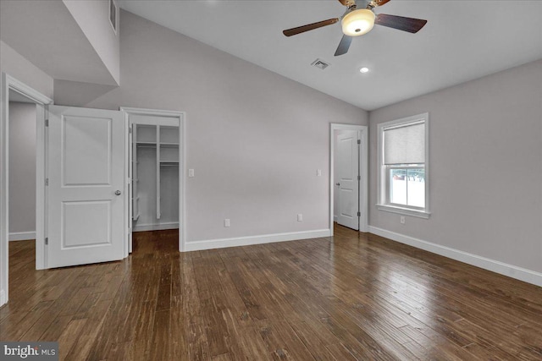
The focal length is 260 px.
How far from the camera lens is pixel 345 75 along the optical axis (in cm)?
413

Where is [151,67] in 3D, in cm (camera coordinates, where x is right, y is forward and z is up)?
(-178, 389, 169)

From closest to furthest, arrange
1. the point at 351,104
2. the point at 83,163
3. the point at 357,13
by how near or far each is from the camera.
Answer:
the point at 357,13, the point at 83,163, the point at 351,104

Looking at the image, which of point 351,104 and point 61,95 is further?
point 351,104

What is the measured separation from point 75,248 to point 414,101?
5.46m

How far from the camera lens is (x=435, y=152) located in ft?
13.1

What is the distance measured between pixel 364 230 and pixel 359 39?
363cm

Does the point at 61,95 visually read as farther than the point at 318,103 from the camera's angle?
No

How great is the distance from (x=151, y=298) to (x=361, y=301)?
2.03 meters

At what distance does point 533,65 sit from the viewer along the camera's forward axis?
9.50 ft

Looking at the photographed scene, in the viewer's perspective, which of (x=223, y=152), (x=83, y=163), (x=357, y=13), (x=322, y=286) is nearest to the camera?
(x=357, y=13)

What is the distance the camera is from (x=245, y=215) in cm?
443

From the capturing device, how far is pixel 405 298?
255cm

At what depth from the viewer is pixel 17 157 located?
468 cm

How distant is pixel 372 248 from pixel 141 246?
3804mm

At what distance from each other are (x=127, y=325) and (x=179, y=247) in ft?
7.00

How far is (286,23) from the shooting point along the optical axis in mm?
3275

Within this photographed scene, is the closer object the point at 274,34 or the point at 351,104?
the point at 274,34

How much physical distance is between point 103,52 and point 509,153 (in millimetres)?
4876

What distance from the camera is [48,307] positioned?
2375 millimetres

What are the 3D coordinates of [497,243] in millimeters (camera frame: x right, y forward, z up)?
(2814, 3246, -789)

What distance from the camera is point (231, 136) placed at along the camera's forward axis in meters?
4.32

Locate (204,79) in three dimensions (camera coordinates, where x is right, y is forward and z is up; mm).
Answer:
(-1060, 4168, 1607)
